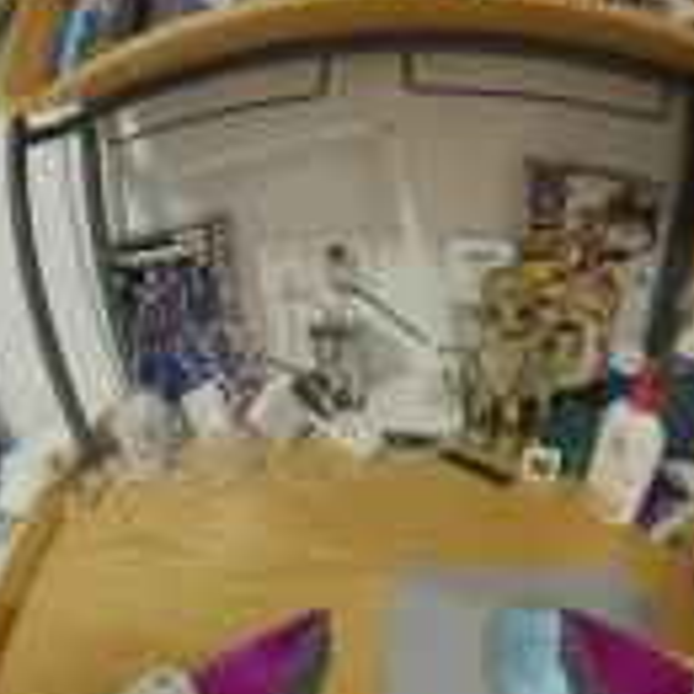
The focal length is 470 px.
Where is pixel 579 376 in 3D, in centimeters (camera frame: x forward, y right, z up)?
(62.7, 33.8, -3.4)

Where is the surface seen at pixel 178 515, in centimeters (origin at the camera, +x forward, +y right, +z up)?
(54.7, -22.4, -20.2)

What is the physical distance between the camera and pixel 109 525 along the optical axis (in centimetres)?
54.0

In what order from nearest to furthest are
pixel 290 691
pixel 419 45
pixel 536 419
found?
pixel 290 691 → pixel 419 45 → pixel 536 419

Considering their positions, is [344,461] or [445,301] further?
[445,301]

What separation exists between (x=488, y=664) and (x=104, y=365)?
2.745 feet

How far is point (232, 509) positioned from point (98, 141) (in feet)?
1.995

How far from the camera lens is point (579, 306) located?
58.1 centimetres

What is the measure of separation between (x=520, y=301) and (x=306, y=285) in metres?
0.316

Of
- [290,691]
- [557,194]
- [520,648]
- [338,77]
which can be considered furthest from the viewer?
[338,77]

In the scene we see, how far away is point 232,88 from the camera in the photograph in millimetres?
578

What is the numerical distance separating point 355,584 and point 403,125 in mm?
566

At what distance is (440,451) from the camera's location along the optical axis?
1.962 ft

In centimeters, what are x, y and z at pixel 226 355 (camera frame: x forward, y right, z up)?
(69.9, -18.4, -0.7)

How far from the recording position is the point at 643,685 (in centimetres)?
7.3

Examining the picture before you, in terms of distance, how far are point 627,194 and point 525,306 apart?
207 mm

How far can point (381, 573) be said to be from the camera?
1.437 feet

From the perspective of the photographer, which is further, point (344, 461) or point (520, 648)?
point (344, 461)

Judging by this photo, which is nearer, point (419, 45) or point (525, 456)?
point (419, 45)

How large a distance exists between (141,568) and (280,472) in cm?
22.4

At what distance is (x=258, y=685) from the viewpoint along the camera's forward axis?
95mm

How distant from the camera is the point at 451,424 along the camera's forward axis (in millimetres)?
626

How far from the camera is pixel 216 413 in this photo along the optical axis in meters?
0.658
